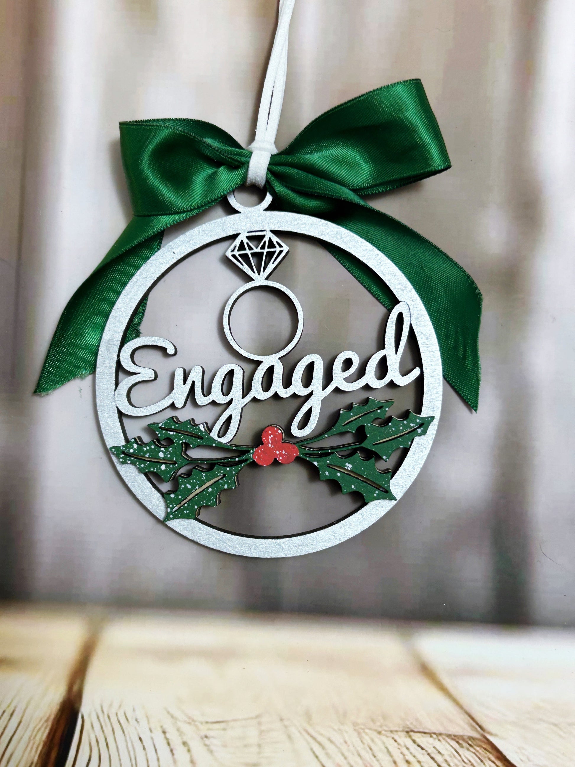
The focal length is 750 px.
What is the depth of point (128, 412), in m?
0.195
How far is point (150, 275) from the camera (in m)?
0.197
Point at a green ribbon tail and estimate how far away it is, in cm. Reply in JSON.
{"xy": [430, 287], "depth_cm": 19.9}
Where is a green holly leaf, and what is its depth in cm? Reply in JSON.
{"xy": [168, 448], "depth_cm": 19.4}
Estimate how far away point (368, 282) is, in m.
0.200
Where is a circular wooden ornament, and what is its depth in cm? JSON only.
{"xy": [197, 243], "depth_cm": 19.8}
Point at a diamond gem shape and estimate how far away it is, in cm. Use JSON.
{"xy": [258, 253], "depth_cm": 20.0}
